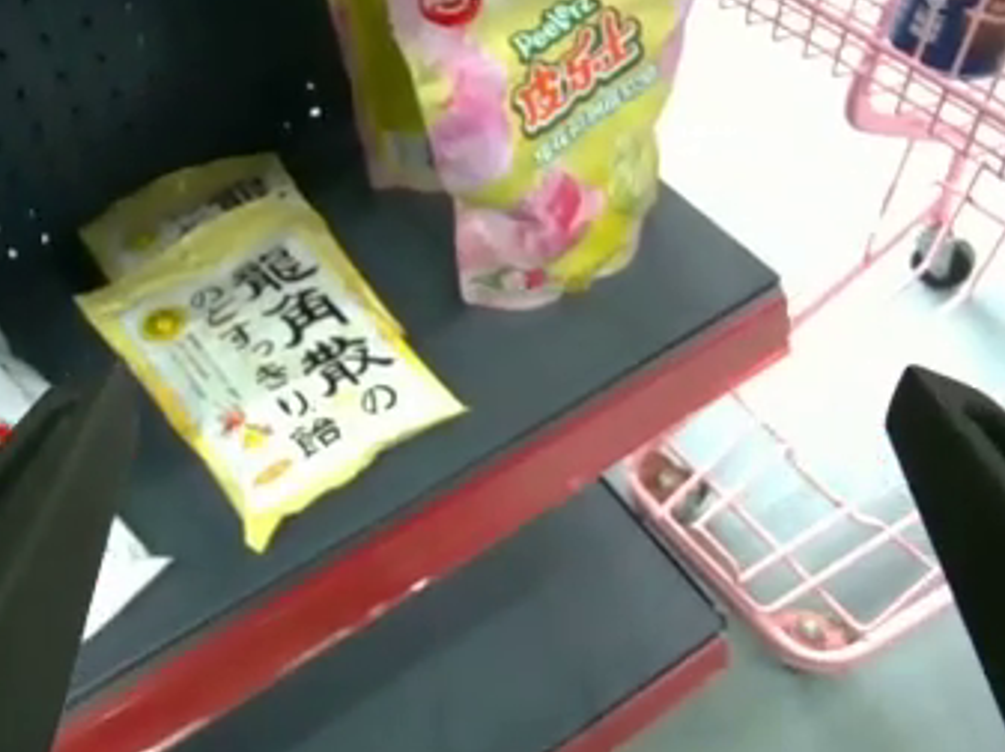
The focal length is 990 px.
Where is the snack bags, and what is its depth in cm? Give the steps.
Position in the image: (275, 332)
Opposite edges: (173, 423), (366, 287)
Size in the image = sqrt((366 - 173)^2 + (423 - 287)^2) = 236 px
Real size: about 13.1 cm
Depth = focal length * real size / size in the image = 990 * 13.1 / 236 = 55.0 cm
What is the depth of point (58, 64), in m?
0.547
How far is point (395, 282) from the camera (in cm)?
58.7
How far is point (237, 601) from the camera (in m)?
0.480
